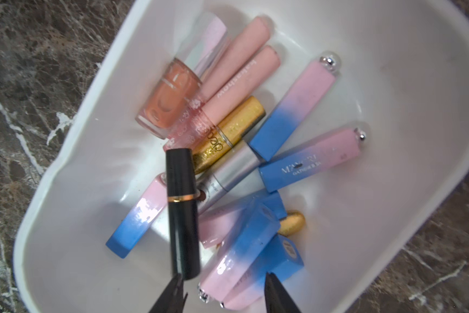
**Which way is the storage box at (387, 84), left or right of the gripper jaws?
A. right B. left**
A

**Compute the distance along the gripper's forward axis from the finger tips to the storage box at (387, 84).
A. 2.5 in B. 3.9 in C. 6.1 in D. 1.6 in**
A

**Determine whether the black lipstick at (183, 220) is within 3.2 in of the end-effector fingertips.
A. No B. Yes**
B

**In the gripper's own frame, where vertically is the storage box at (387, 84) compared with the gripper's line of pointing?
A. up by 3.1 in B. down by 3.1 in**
A

